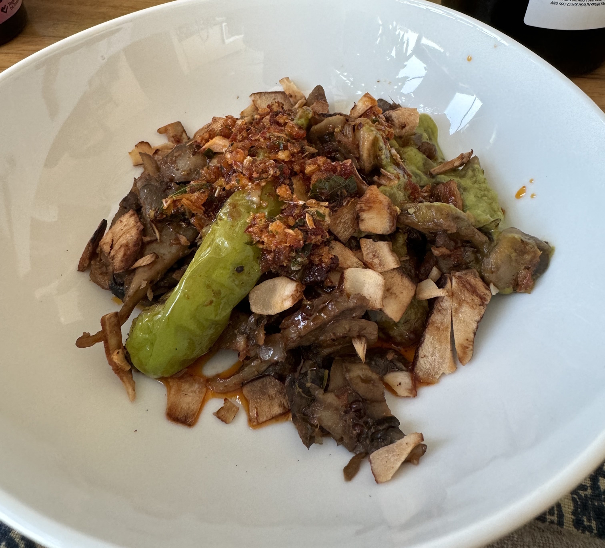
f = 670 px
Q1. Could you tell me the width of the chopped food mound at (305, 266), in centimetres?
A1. 14 cm

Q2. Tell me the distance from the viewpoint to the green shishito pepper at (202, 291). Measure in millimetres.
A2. 186 mm

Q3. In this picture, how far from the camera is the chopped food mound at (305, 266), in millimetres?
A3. 190 mm

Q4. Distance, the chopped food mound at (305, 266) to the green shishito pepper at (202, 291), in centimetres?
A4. 3 cm

